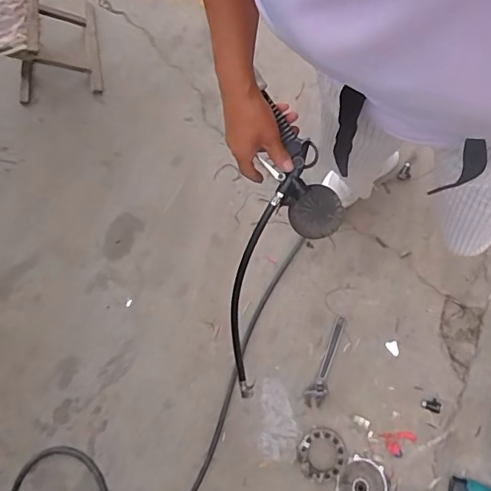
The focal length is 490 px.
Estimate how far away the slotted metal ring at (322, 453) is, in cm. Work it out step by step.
Edge pixels: (322, 426), (322, 482)
Actual span ≈ 13.8 cm
Apparent span = 482 − 426 = 56 px
Depth = focal length × actual span ÷ apparent span = 490 × 13.8 ÷ 56 = 120.8 cm
